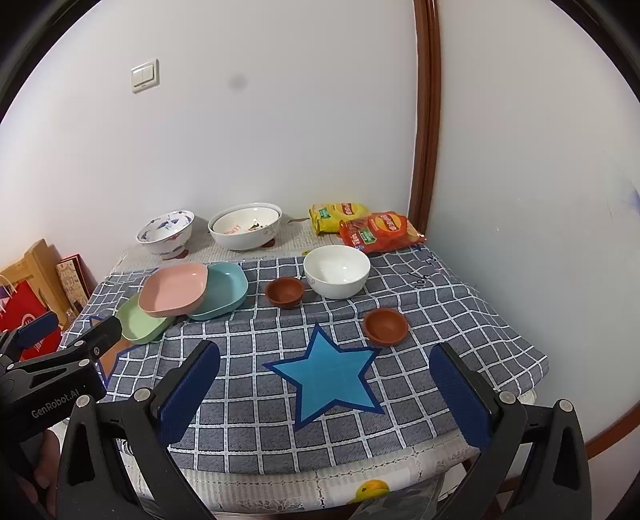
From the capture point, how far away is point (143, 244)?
50.3 centimetres

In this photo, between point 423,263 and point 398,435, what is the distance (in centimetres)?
39.7

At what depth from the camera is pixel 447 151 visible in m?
0.59

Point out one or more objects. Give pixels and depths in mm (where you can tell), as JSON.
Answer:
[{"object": "pink plate", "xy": [174, 287], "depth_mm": 434}, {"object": "white bowl", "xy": [337, 277]}, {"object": "blue-patterned bowl", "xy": [166, 233]}, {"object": "teal plate", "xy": [224, 289], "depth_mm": 481}, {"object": "green plate", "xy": [139, 321], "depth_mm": 392}]

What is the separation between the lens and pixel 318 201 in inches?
28.97

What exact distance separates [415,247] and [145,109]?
2.817ft

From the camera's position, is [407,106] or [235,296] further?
[407,106]

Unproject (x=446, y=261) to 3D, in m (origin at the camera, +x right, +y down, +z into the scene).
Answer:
(0.382, -0.035, 0.713)

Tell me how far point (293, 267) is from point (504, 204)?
0.51 metres

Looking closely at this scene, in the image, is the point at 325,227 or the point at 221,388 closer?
the point at 221,388

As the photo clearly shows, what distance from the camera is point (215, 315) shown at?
404 millimetres

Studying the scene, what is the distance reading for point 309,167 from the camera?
67.1cm

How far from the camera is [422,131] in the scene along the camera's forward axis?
0.62 m

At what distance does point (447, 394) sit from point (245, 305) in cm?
41.5

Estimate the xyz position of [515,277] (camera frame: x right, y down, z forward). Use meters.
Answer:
(0.435, 0.011, 0.439)

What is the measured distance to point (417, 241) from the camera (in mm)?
576

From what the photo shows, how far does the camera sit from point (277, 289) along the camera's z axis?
0.46m

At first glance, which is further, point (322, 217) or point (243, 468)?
point (322, 217)
